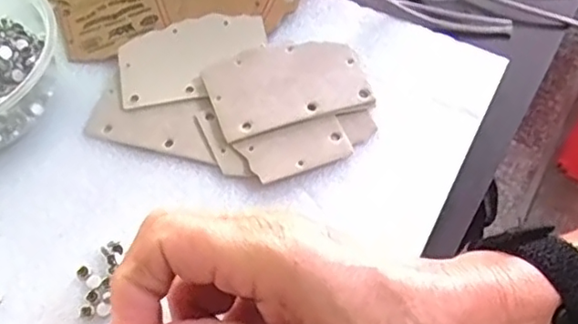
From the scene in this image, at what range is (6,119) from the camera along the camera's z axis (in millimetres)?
321

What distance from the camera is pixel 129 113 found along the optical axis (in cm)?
34.0

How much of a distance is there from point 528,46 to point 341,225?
0.553ft

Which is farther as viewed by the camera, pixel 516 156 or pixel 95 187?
pixel 516 156

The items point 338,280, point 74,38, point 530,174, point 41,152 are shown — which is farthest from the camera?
point 530,174

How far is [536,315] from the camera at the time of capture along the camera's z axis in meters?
0.213

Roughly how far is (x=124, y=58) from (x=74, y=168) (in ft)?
0.231

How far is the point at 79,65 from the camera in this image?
1.188 feet

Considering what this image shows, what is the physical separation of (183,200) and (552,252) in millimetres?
174

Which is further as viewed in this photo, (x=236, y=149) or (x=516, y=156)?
(x=516, y=156)

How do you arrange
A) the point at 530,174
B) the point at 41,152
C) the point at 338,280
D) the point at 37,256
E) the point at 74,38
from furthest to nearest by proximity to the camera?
1. the point at 530,174
2. the point at 74,38
3. the point at 41,152
4. the point at 37,256
5. the point at 338,280

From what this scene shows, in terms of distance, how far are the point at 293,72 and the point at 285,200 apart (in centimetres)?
7.6

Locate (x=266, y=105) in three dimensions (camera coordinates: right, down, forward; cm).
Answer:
(-1.2, -3.0, 32.9)

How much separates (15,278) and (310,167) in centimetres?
15.2

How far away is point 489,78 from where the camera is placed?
351 mm

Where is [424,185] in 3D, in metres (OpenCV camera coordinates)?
(0.069, 0.012, 0.318)

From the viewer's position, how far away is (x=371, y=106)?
0.334 m

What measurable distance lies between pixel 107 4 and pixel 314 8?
5.02 inches

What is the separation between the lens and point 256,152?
31.9cm

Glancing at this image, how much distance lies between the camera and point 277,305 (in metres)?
0.197

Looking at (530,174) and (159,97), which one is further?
(530,174)

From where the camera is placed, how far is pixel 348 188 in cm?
31.4

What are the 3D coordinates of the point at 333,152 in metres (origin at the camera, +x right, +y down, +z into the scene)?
(0.023, -0.005, 0.318)
